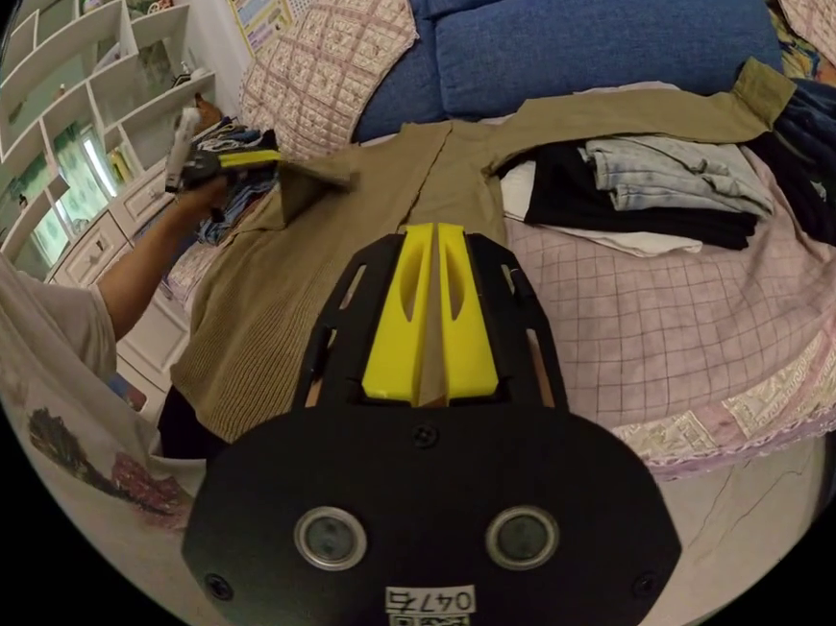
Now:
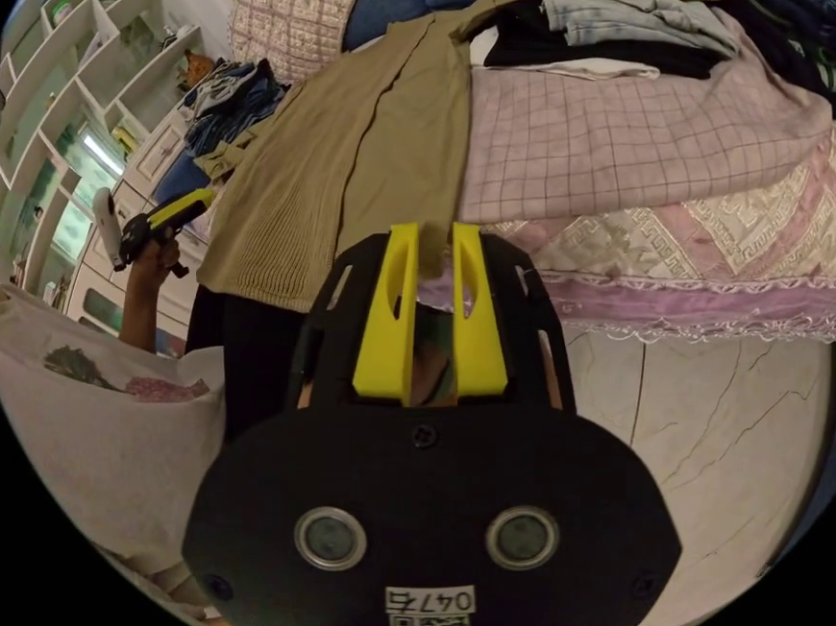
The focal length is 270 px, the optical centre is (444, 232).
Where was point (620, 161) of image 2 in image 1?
[672, 373]
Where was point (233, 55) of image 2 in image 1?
[242, 116]
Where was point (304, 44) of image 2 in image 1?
[313, 126]
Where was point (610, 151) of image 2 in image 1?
[663, 361]
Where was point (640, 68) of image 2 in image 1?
[687, 244]
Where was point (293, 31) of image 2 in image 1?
[305, 109]
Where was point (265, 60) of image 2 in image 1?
[272, 131]
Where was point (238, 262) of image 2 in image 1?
[224, 397]
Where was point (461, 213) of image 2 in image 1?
hidden
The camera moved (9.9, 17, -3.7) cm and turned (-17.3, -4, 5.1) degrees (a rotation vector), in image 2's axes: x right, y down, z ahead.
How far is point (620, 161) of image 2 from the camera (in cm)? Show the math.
In image 1: (672, 373)
Lens distortion: too large to triangulate
Estimated depth ≈ 30.9 cm
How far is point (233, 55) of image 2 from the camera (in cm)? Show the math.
In image 1: (242, 116)
Lens distortion: too large to triangulate
Estimated depth ≈ 156.1 cm
